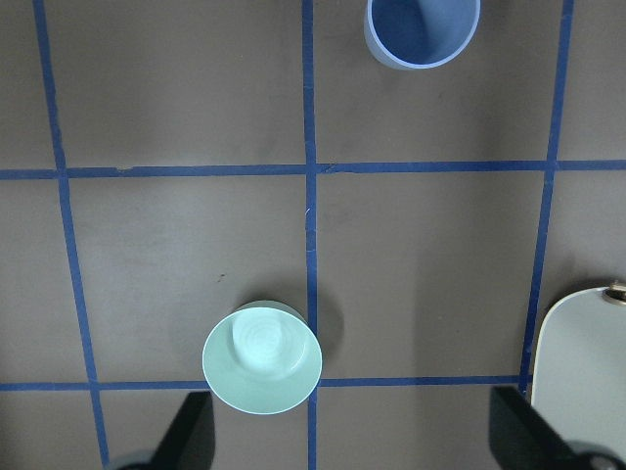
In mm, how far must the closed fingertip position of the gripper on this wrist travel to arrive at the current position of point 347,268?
315

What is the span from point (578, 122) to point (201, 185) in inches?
14.60

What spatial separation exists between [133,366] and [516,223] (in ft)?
1.432

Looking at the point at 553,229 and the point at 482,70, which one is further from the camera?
the point at 553,229

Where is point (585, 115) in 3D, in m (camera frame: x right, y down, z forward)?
(0.259, -0.115, 0.434)

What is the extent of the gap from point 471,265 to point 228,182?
263 mm

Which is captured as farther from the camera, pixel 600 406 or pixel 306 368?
pixel 600 406

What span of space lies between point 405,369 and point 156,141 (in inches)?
13.94

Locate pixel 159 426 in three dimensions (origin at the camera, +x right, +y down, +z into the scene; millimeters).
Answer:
(-178, 220, 523)

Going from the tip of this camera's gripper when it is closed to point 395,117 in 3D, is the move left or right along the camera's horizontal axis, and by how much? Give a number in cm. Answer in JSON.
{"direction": "right", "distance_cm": 6.5}

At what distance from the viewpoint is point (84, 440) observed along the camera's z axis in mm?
527

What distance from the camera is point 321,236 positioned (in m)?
0.464

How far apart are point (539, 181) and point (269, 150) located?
26.8 cm

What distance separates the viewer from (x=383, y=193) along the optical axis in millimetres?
453

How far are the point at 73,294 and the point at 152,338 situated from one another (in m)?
0.093

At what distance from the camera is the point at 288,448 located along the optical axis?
531 millimetres

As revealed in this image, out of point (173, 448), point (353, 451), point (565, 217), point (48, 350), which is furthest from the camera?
point (353, 451)

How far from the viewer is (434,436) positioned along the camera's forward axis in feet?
1.730

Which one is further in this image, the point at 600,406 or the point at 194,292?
the point at 600,406

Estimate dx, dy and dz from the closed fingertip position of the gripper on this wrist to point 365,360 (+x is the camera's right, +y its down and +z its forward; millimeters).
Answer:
(44, 81, 341)

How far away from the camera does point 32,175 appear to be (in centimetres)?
44.7

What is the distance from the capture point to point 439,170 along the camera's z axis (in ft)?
1.467

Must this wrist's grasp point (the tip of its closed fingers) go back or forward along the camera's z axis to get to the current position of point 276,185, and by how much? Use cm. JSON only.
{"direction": "forward", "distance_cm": 29.0}

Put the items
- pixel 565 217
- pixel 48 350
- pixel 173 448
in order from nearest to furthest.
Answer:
pixel 173 448 < pixel 565 217 < pixel 48 350

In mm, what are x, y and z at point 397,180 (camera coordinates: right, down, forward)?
(82, -54, 450)

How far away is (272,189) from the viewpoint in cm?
45.1

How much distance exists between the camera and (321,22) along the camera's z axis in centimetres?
41.1
